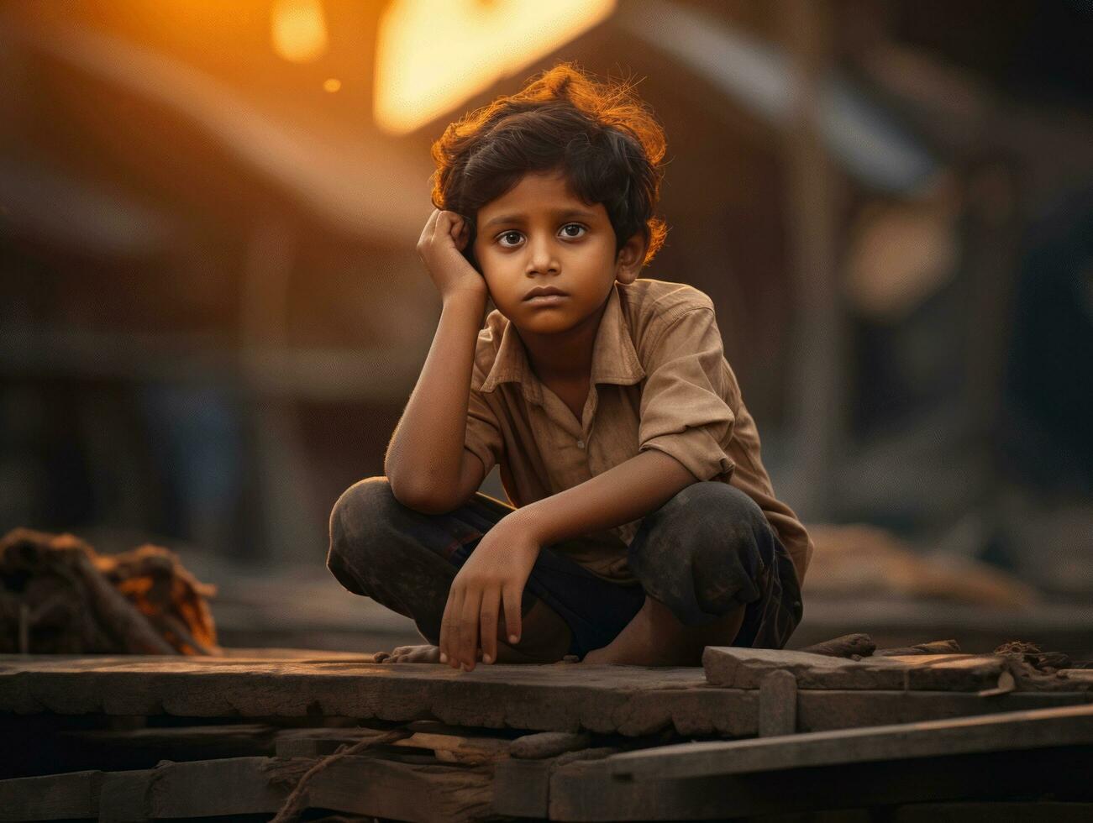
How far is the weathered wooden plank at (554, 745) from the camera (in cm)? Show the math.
Endpoints: (509, 750), (590, 740)
Real size: about 6.3 cm
Size in pixels = sqrt((590 - 509)^2 + (750 - 740)^2) = 82 px
Focal length: about 4750 px
Distance = focal length * real size / size in pixels = 4750 * 6.3 / 82 = 364.9 cm
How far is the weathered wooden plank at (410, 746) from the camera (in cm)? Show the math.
Endpoints: (274, 742), (508, 750)
Real size: about 18.6 cm
Size in pixels = sqrt((508 - 274)^2 + (750 - 742)^2) = 234 px
Distance = focal length * real size / size in pixels = 4750 * 18.6 / 234 = 377.6 cm
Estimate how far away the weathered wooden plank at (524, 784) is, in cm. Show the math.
Endpoints: (521, 759), (521, 817)
Real size: about 4.5 cm
Size in pixels = 817 - 759 = 58 px
Distance = focal length * real size / size in pixels = 4750 * 4.5 / 58 = 368.5 cm
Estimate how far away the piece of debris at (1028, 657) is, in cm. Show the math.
Endpoints: (1000, 645), (1069, 668)
Real size: about 5.7 cm
Size in pixels = sqrt((1069 - 1000)^2 + (668 - 645)^2) = 73 px
Distance = focal length * real size / size in pixels = 4750 * 5.7 / 73 = 370.9 cm
